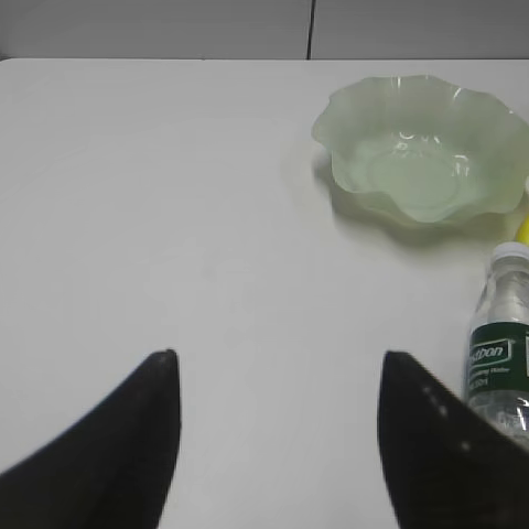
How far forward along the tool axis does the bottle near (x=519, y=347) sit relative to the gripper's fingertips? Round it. about 8 inches
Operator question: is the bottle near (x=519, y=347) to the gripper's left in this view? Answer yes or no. no
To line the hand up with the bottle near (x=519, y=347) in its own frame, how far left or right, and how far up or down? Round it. right 6 inches / down 4 inches
